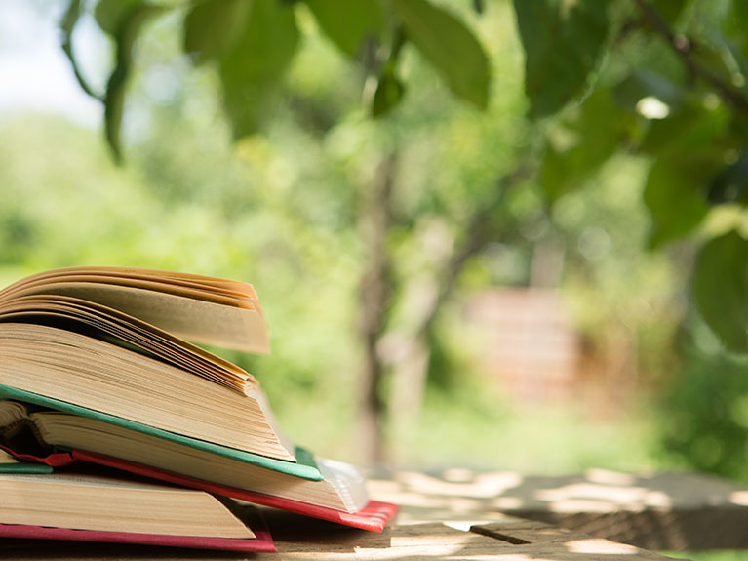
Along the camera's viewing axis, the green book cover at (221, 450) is 43 cm out.
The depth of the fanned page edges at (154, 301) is 45 cm.
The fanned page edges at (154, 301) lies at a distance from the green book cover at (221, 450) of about 7 cm.
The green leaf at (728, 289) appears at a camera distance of 61 cm.
